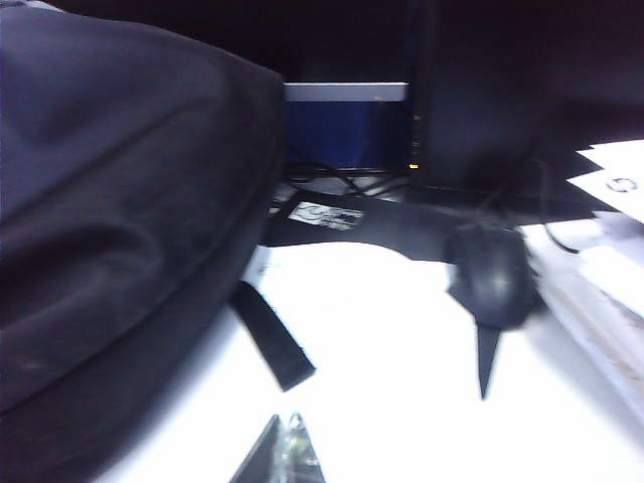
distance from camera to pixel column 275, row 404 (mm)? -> 284 millimeters.
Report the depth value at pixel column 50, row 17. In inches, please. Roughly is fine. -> 10 inches.
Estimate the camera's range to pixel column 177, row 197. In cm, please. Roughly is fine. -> 23 centimeters.
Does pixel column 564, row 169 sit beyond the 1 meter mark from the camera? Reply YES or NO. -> NO.
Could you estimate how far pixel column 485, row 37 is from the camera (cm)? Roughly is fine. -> 38 centimeters.
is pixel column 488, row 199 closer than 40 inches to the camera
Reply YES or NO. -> YES.
